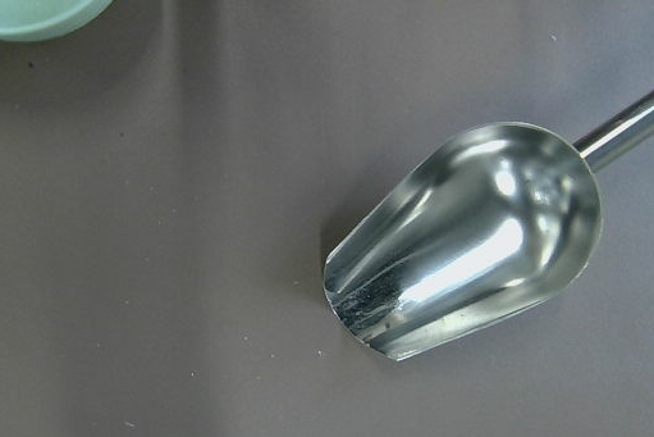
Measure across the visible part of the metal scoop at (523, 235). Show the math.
True span ≈ 9.8 cm
Endpoints: (479, 127), (549, 298)
Span in pixels = √((549 - 479)² + (298 - 127)²) = 185 px
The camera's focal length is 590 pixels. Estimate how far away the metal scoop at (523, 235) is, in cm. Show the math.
Distance = focal length · true span / span in pixels = 590 · 9.8 / 185 = 31.3 cm
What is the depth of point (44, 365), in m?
0.346
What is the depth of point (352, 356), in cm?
34.6
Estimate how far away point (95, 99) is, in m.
0.341
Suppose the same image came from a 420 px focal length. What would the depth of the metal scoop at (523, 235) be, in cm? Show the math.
Distance = focal length · true span / span in pixels = 420 · 9.8 / 185 = 22.2 cm
